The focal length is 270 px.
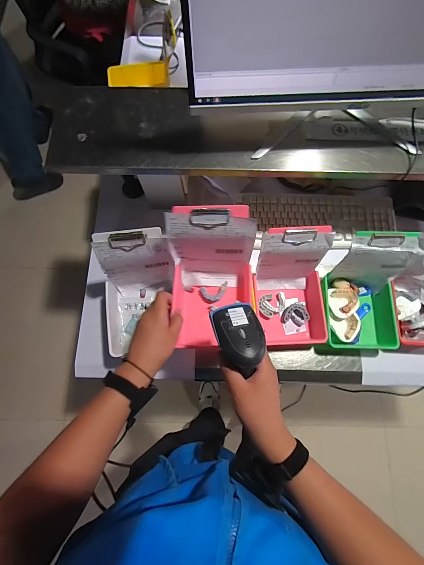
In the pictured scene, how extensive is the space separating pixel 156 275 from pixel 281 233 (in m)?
0.285

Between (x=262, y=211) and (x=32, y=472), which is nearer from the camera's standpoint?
(x=32, y=472)

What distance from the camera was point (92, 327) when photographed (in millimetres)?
644

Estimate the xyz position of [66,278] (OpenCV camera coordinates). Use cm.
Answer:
(-90.8, -2.8, 169.3)

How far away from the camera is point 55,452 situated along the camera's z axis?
342 mm

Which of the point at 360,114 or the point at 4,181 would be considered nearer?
the point at 360,114

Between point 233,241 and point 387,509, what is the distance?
1429 millimetres

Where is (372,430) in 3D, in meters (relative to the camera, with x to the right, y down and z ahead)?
(0.734, 0.676, 1.243)

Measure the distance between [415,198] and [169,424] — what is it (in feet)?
4.319

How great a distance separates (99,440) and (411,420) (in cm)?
159.8

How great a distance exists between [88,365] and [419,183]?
0.961 metres

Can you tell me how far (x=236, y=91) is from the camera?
1.388ft

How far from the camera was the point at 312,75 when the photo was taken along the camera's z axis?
41.3cm

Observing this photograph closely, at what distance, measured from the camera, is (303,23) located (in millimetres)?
471

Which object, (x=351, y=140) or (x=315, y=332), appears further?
(x=315, y=332)

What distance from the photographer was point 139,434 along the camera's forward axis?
4.112ft

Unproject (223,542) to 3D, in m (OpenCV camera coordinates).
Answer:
(0.011, 0.249, 0.260)

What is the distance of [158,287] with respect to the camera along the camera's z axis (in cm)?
67.1

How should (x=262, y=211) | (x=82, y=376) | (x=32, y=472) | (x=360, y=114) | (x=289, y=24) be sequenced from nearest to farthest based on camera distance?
1. (x=32, y=472)
2. (x=289, y=24)
3. (x=360, y=114)
4. (x=82, y=376)
5. (x=262, y=211)

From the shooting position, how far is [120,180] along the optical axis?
29.12 inches

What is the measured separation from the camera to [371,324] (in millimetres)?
659

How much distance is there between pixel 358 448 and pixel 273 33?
1534mm

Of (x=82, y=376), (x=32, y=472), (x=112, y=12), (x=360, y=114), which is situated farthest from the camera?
(x=112, y=12)
